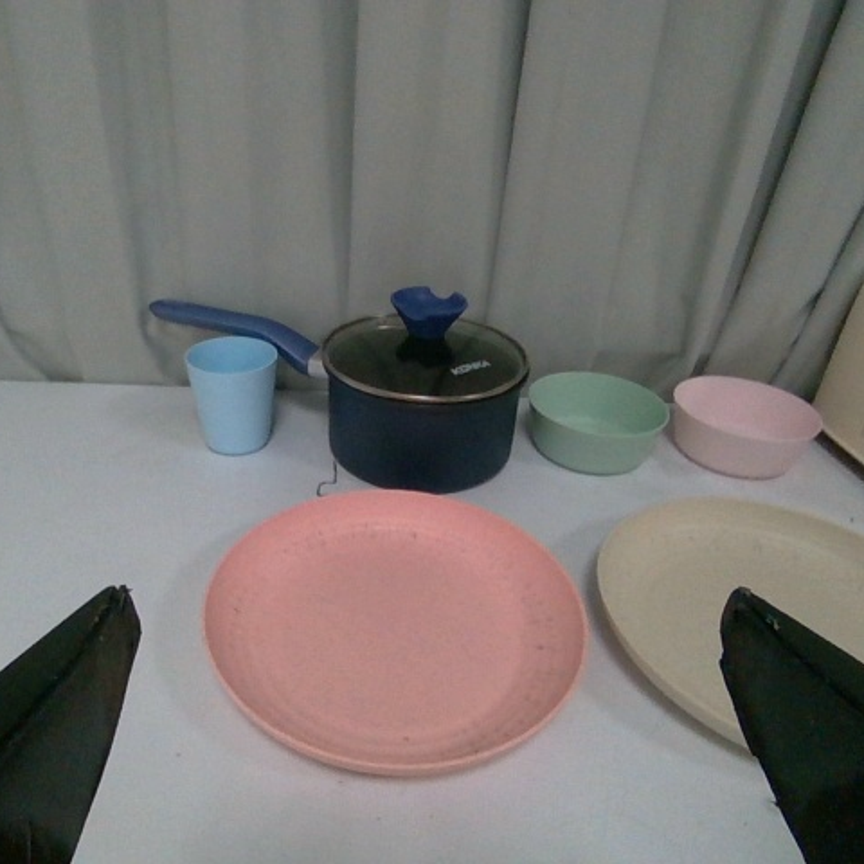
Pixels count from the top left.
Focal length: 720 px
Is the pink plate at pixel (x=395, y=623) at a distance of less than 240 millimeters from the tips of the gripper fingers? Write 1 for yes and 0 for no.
0
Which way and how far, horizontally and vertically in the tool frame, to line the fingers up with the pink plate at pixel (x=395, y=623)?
20 millimeters to the right, 254 millimeters down
